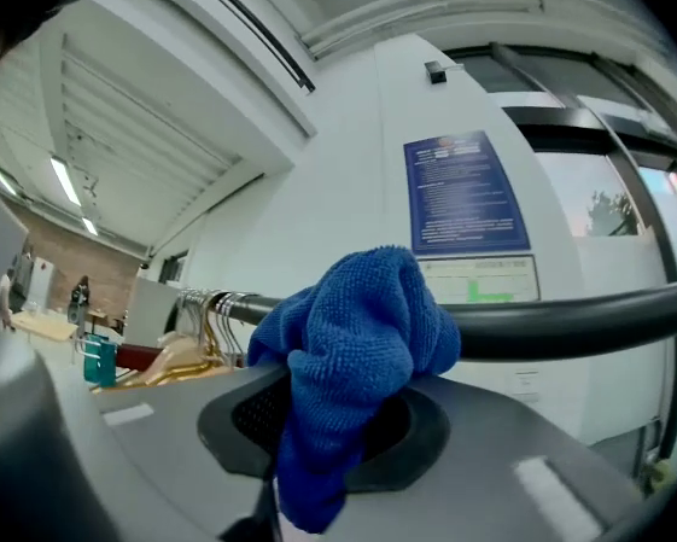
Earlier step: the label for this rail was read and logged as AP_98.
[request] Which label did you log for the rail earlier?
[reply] The label I logged for the rail was AP_98.
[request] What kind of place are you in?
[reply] You showed me a large indoor room with white walls, tall windows and a clothes rail.
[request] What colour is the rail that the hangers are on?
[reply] The rail is black.
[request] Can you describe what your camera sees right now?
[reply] A bunched blue cloth is in front of a dark rail with clothes hangers, with a poster on the white wall behind and a room with ceiling lights to the left.
[request] Along the viewing direction, how far away is the spot at (380,193)?
[reply] 0.577 m
